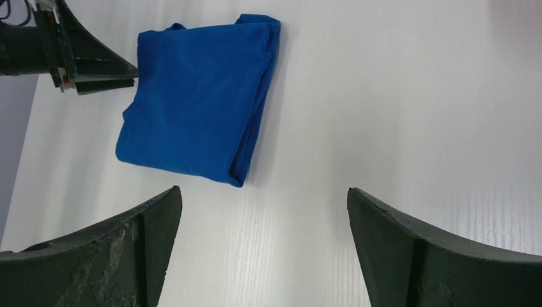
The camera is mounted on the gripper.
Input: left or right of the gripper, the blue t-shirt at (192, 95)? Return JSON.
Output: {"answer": "left"}
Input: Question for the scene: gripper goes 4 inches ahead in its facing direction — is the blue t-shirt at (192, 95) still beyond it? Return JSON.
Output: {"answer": true}
